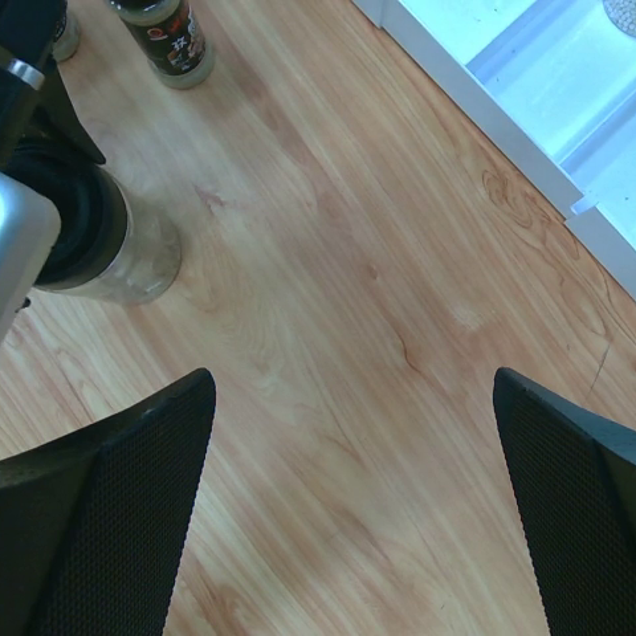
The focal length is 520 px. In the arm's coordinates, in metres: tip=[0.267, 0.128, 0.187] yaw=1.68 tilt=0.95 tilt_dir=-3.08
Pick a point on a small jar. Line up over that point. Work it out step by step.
Small jar: pixel (166, 29)
Spot straight below the gripper: (337, 371)
Offset right in the image ≈ -0.093 m
Offset up in the image ≈ 0.180 m
Image right, in the arm's axes = (cos(yaw), sin(yaw)) = (cos(1.68), sin(1.68)) = (-0.109, 0.994)
Image up, in the arm's axes = (-sin(yaw), cos(yaw)) = (-0.994, -0.109)
Move = offset right × image right + offset up × image up = -0.093 × (-0.109, 0.994) + 0.180 × (-0.994, -0.109) = (-0.169, -0.112) m
Target = tip + move = (0.267, 0.128) + (-0.169, -0.112) = (0.098, 0.016) m
Length of the move = √((-0.169)² + (-0.112)²) = 0.203 m
Lined up before the move (within 0.02 m)? 0.203 ≥ 0.02, so no
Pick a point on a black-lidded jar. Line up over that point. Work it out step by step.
Black-lidded jar: pixel (115, 252)
Spot straight below the gripper: (337, 371)
Offset right in the image ≈ -0.103 m
Offset up in the image ≈ 0.056 m
Image right, in the arm's axes = (cos(yaw), sin(yaw)) = (cos(1.68), sin(1.68)) = (-0.109, 0.994)
Image up, in the arm's axes = (-sin(yaw), cos(yaw)) = (-0.994, -0.109)
Move = offset right × image right + offset up × image up = -0.103 × (-0.109, 0.994) + 0.056 × (-0.994, -0.109) = (-0.044, -0.108) m
Target = tip + move = (0.267, 0.128) + (-0.044, -0.108) = (0.223, 0.020) m
Length of the move = √((-0.044)² + (-0.108)²) = 0.117 m
Lined up before the move (within 0.02 m)? 0.117 ≥ 0.02, so no
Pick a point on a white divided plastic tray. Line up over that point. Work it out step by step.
White divided plastic tray: pixel (566, 92)
Spot straight below the gripper: (337, 371)
Offset right in the image ≈ 0.148 m
Offset up in the image ≈ 0.181 m
Image right, in the arm's axes = (cos(yaw), sin(yaw)) = (cos(1.68), sin(1.68)) = (-0.109, 0.994)
Image up, in the arm's axes = (-sin(yaw), cos(yaw)) = (-0.994, -0.109)
Move = offset right × image right + offset up × image up = 0.148 × (-0.109, 0.994) + 0.181 × (-0.994, -0.109) = (-0.196, 0.127) m
Target = tip + move = (0.267, 0.128) + (-0.196, 0.127) = (0.071, 0.255) m
Length of the move = √((-0.196)² + 0.127²) = 0.234 m
Lined up before the move (within 0.02 m)? 0.234 ≥ 0.02, so no
